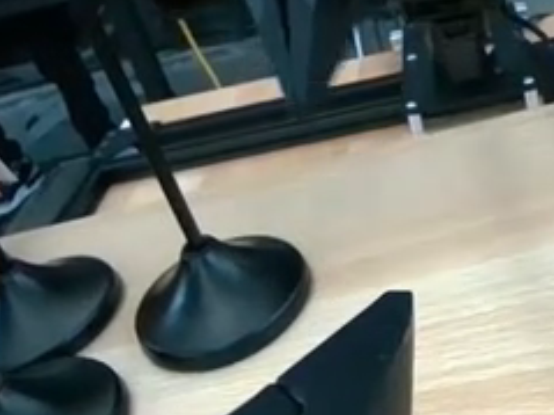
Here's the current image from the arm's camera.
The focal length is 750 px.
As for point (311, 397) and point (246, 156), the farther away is point (246, 156).
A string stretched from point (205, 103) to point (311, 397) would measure 80 centimetres.
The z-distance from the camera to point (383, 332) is 9 centimetres.
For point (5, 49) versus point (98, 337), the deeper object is point (5, 49).
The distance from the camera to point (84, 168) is 79 centimetres.
